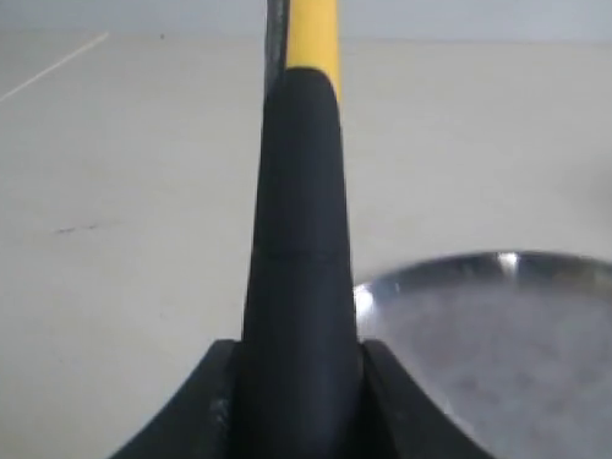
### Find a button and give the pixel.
Can't see any button

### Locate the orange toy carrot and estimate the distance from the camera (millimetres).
Not in frame

### If I'm looking through this camera, how far away is the surface at (220, 195)?
470 mm

